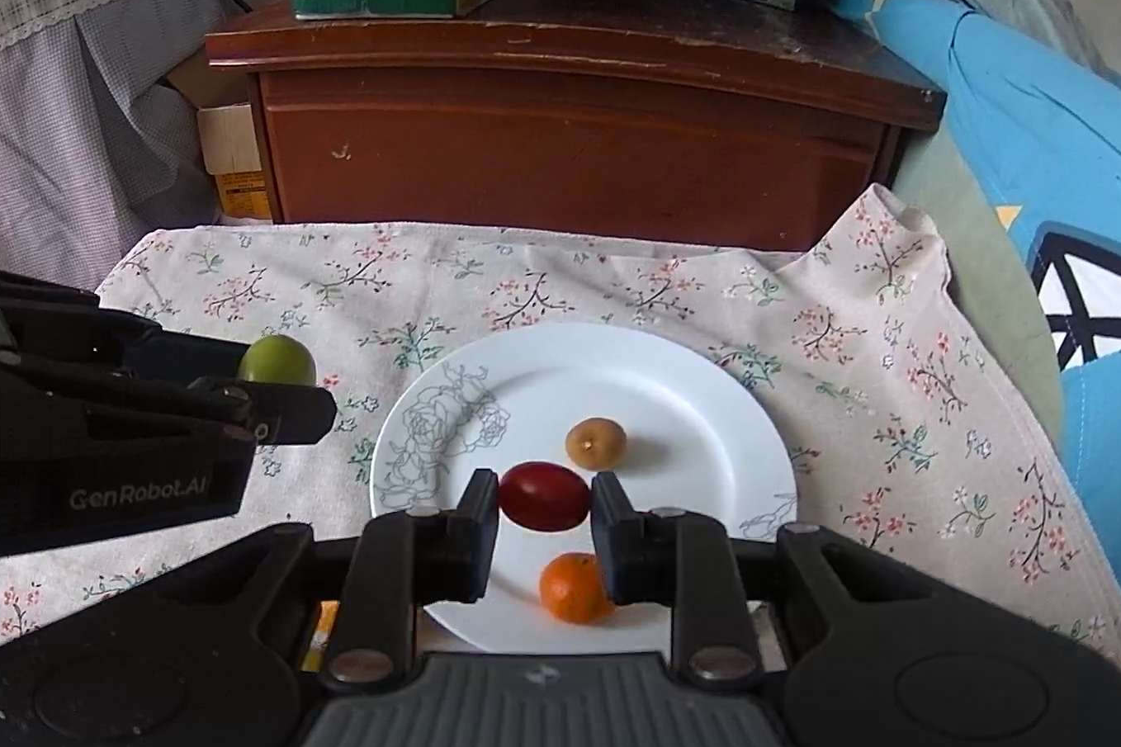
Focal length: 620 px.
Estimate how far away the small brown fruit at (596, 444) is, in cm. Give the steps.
Real span ≈ 2.9 cm
Edge pixels: (565, 444), (626, 444)
Span in the image = 626 - 565 = 61 px
Depth = focal length · real span / span in the image = 620 · 2.9 / 61 = 29.5 cm
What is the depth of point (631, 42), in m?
0.32
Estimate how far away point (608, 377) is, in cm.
34.5
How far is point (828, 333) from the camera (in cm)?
38.6
